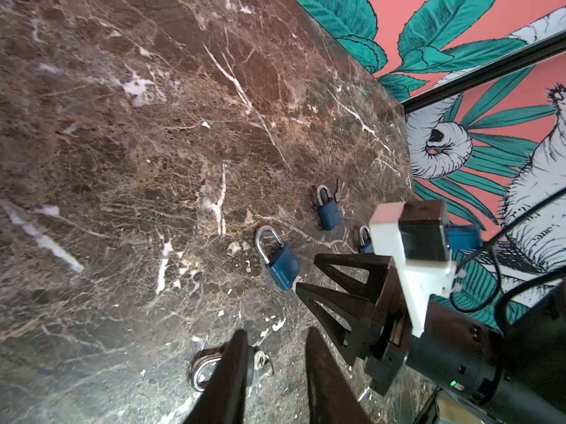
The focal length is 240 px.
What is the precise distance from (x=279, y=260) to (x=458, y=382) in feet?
0.566

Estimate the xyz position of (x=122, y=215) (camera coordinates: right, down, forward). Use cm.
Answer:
(-12.4, 0.2, 17.9)

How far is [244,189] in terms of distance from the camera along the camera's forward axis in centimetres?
26.5

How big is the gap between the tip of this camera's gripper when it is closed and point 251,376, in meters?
0.170

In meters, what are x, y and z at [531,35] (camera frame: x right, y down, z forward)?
(0.567, -0.376, 0.555)

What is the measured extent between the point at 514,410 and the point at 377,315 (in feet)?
0.304

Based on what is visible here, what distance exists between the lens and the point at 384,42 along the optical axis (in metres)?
0.541

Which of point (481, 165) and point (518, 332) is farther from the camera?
point (481, 165)

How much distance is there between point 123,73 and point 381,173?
0.499 m

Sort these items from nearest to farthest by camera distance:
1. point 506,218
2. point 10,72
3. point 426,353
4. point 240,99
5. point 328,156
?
1. point 10,72
2. point 426,353
3. point 240,99
4. point 328,156
5. point 506,218

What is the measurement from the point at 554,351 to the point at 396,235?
0.310ft

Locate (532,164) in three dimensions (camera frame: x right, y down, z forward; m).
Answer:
(0.591, -0.107, 0.588)

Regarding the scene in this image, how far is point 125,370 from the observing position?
0.170 m

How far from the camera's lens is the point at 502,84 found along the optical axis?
0.632 metres

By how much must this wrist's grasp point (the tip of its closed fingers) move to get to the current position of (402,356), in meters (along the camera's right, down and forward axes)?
(0.088, 0.046, 0.078)

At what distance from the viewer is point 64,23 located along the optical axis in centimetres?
16.5

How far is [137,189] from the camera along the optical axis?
189 mm

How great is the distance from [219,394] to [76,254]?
15.6 centimetres

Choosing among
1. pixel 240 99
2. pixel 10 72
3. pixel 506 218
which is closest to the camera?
pixel 10 72

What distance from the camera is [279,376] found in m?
0.270

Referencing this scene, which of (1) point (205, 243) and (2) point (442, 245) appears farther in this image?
(1) point (205, 243)

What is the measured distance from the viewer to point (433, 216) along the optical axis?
0.154 metres

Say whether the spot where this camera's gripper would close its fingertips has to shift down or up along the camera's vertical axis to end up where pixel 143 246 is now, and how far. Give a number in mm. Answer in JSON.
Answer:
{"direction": "up", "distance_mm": 22}

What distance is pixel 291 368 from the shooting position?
283mm

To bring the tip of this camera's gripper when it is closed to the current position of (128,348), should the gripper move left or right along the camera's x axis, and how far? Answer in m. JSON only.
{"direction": "left", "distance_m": 0.109}

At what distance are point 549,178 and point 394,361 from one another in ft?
2.232
